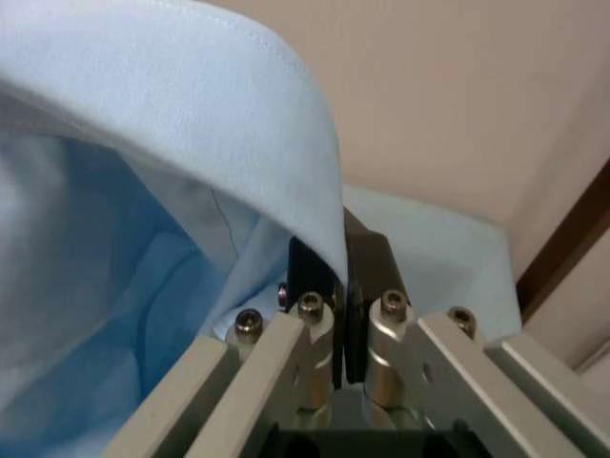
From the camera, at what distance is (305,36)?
52.1cm

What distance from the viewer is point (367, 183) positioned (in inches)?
25.61

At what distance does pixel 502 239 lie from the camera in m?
0.574

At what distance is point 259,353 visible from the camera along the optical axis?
70mm

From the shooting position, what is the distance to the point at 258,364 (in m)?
0.067

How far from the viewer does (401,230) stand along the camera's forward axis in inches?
21.83
